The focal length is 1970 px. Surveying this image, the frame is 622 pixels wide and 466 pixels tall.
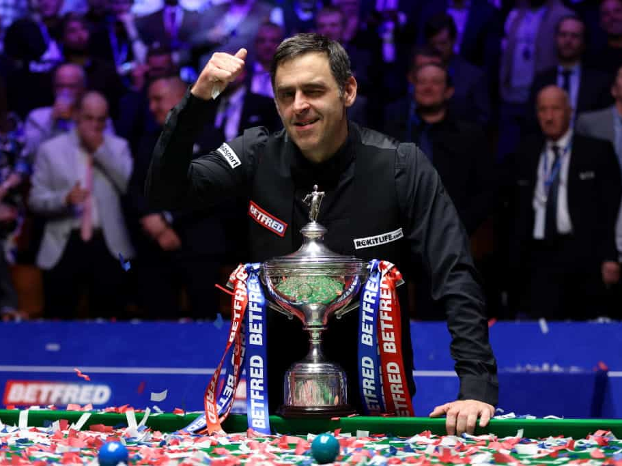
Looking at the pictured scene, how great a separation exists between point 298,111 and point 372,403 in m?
0.86

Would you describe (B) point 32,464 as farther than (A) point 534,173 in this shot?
No

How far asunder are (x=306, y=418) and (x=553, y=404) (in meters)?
3.47

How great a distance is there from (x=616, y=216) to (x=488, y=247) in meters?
1.08

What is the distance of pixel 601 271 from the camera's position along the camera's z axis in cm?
1300

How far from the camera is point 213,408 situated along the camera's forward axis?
539 centimetres

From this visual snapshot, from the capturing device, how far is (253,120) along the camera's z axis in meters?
14.1

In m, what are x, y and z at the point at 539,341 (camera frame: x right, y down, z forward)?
(1.12, 0.53, 9.60)

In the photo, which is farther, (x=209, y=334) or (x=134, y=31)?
(x=134, y=31)

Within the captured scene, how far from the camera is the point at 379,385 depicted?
553 cm

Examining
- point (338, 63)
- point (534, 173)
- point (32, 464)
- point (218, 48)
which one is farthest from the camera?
point (218, 48)

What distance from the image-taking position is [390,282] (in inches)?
215

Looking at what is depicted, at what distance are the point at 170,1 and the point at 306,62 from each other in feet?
35.5

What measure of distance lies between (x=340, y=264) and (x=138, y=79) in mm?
10847

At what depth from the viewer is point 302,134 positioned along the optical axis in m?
5.73

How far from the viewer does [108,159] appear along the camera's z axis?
15.0 m

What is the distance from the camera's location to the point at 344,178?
6.16 metres

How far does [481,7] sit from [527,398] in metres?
6.30

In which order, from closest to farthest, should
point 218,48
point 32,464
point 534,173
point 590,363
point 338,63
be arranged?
point 32,464, point 338,63, point 590,363, point 534,173, point 218,48

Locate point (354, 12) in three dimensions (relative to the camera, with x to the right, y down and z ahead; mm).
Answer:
(322, -1653, 14733)

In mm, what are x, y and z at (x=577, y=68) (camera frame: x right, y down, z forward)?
(1856, -1147, 13691)

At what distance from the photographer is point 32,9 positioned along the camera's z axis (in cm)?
1708
